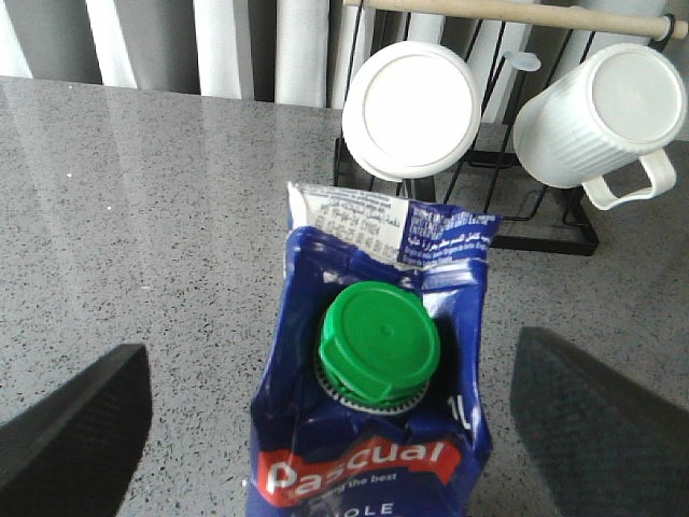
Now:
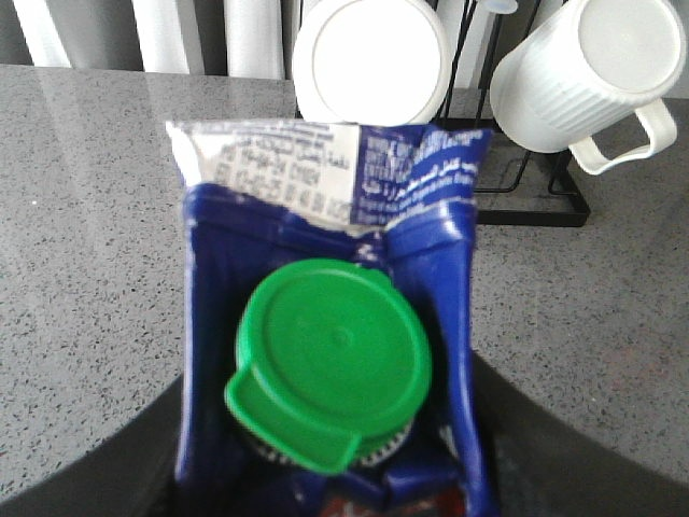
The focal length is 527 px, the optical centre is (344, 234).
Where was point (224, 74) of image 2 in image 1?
[272, 100]
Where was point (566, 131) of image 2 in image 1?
[579, 171]
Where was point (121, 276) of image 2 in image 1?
[185, 275]
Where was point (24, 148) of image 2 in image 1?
[98, 159]
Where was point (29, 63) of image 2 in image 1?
[100, 82]
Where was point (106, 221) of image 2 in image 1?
[171, 227]
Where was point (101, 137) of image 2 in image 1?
[165, 153]
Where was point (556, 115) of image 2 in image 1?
[570, 157]
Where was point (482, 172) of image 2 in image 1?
[503, 203]
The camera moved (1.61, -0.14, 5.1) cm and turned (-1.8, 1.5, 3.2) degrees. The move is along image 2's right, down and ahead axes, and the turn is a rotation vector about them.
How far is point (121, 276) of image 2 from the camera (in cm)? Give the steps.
In image 1: (185, 275)
Lens distortion: small
Without the rotation = (185, 275) rotated by (1.8, -1.5, -3.2) degrees = (172, 268)
Shift in x = 172 - 121 = 51 px
Pixels from centre = 172 - 344 = -172 px
Depth = (focal length * move right - pixels from centre * move ahead) / shift = (527 * 1.61 - (-172) * 5.1) / 51 = (848.47 - (-877.2)) / 51 = 1725.67 / 51 = 33.8 cm
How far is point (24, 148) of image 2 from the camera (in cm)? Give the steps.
In image 1: (98, 159)
Lens distortion: small
Without the rotation = (98, 159) rotated by (1.8, -1.5, -3.2) degrees = (75, 155)
Shift in x = 75 - 24 = 51 px
Pixels from centre = 75 - 344 = -269 px
Depth = (focal length * move right - pixels from centre * move ahead) / shift = (527 * 1.61 - (-269) * 5.1) / 51 = (848.47 - (-1371.9)) / 51 = 2220.37 / 51 = 43.5 cm
